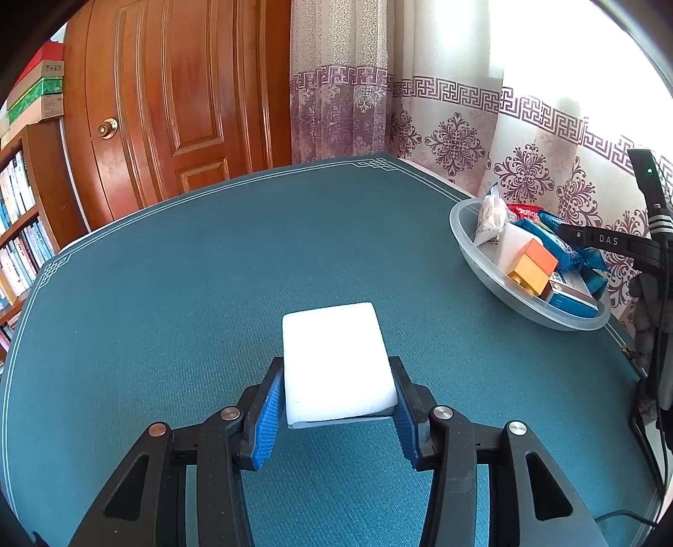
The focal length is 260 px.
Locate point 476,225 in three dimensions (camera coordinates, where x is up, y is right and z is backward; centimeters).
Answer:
(8.8, 17.2, -28.2)

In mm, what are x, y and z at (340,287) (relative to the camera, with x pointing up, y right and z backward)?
(7, 1, -220)

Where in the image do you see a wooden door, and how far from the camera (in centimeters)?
[176,105], 54.6 centimeters

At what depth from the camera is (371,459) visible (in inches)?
4.89

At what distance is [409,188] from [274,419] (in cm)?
39.0

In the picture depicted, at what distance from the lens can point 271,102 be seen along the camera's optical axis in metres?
0.703

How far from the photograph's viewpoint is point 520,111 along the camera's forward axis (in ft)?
0.785

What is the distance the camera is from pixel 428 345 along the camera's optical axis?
18.0 cm

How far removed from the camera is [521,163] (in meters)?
0.299

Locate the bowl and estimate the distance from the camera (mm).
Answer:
(475, 251), 205 mm

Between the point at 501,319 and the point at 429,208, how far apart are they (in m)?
0.200

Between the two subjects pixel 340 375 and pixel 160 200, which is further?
pixel 160 200

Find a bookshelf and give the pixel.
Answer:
(21, 218)

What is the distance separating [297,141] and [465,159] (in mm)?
453

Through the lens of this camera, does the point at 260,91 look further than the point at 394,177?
Yes

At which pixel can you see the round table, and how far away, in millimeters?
(210,274), 228 millimeters

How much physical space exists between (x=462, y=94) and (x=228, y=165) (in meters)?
0.771

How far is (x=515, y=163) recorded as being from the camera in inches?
11.92

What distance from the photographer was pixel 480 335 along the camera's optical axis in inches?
7.31

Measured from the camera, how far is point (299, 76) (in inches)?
18.72

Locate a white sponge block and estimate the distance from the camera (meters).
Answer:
[336,362], 0.107 meters

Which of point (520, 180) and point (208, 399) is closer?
point (208, 399)
